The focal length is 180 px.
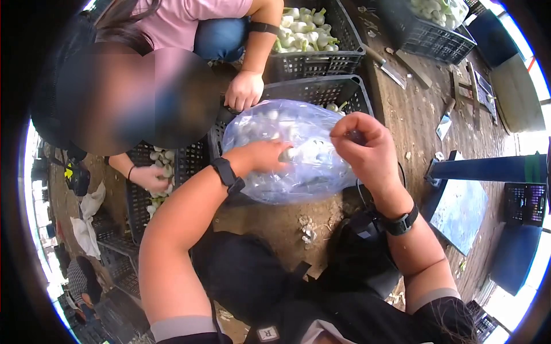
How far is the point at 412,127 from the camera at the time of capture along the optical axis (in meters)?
0.54

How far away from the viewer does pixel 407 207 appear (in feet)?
0.65

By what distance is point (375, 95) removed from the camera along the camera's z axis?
1.854 feet

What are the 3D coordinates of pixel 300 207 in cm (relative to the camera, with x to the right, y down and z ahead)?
(3.6, 12.0, 65.4)

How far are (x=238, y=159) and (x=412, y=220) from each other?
29.1cm

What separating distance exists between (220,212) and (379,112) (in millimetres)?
711

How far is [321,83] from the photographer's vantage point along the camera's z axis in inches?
16.97

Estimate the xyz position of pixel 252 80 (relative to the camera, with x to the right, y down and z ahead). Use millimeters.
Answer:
(-95, -236, 383)

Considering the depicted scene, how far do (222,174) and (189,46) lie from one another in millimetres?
345

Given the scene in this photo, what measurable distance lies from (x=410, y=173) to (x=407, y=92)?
32.4 cm

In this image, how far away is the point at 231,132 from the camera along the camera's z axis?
0.36 metres

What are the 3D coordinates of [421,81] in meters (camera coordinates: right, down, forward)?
(0.564, -0.412, 0.528)

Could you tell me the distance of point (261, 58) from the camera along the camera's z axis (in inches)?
14.29

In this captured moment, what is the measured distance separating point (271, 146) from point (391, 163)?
0.26 metres

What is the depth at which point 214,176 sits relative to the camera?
10.31 inches

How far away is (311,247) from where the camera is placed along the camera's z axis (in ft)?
2.16

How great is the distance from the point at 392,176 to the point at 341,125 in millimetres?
88

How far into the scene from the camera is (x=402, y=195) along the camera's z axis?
19.4 centimetres
